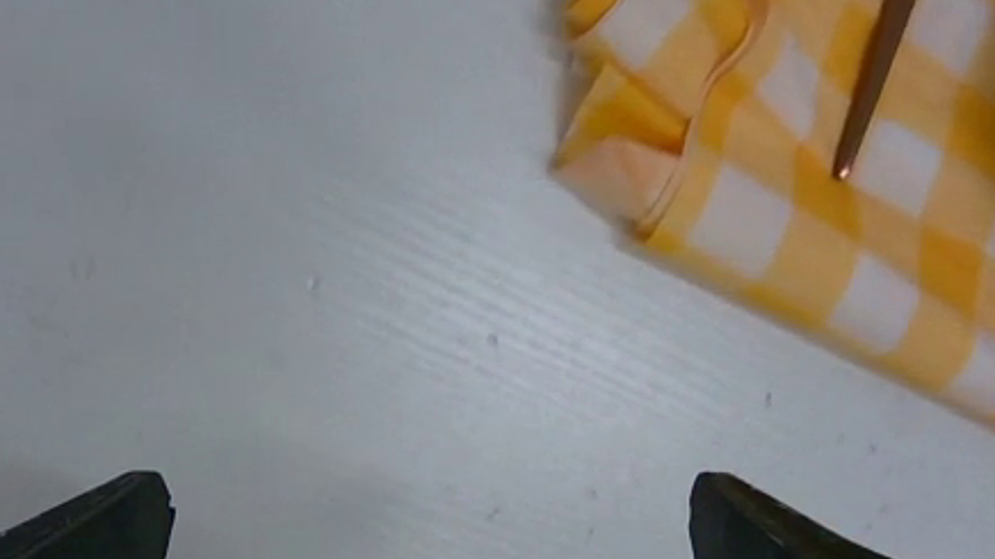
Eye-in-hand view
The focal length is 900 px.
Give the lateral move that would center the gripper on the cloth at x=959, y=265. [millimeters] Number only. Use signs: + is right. 154
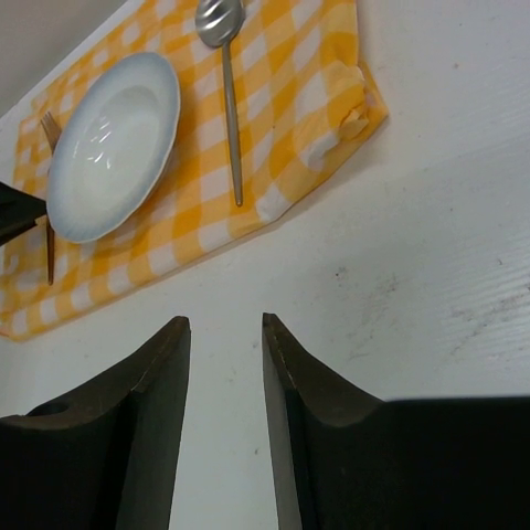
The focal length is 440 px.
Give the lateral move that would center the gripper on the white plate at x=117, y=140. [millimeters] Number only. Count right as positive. -112
